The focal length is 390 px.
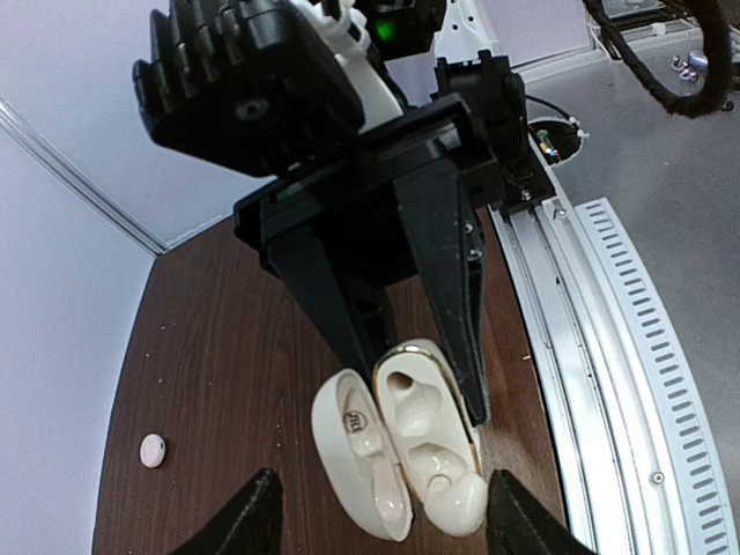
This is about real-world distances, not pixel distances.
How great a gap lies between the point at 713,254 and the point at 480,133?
0.319 meters

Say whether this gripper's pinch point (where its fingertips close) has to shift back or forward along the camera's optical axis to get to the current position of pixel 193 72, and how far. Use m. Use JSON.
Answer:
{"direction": "back", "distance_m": 0.040}

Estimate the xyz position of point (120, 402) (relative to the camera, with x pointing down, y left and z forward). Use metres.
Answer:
(0.207, 0.473, 0.581)

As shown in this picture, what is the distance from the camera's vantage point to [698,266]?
0.917 ft

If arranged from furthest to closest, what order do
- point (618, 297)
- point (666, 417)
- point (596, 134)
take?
point (596, 134)
point (618, 297)
point (666, 417)

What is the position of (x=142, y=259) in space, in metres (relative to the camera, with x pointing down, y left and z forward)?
(-0.070, 0.553, 0.791)

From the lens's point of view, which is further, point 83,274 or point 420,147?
point 83,274

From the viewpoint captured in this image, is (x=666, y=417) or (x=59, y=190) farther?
(x=59, y=190)

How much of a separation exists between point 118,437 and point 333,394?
25.98 inches

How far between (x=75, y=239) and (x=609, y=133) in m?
0.949

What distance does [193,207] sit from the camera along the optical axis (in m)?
0.765

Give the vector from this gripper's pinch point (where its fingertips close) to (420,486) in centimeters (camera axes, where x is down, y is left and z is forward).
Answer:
(0.3, -1.0, 0.7)

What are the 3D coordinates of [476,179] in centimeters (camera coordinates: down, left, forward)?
(-4.0, -3.5, 13.5)

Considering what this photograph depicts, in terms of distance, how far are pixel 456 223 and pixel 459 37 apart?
31.6cm

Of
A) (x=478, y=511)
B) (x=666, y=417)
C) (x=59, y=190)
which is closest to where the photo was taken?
(x=478, y=511)

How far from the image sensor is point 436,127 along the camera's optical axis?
124 mm

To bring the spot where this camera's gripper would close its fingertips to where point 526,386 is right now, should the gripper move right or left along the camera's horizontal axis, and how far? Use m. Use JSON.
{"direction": "right", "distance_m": 0.125}

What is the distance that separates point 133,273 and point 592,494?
2.971 feet

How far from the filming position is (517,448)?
28.8 cm

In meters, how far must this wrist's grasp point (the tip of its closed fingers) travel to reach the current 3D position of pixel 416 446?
0.017

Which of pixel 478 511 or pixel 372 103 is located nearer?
pixel 478 511

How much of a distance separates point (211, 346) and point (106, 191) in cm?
49.4

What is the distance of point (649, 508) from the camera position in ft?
0.693

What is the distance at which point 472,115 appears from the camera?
120 millimetres

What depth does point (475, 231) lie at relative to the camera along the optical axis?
5.32 inches

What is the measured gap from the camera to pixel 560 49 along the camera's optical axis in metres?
0.526

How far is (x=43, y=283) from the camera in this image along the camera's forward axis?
541mm
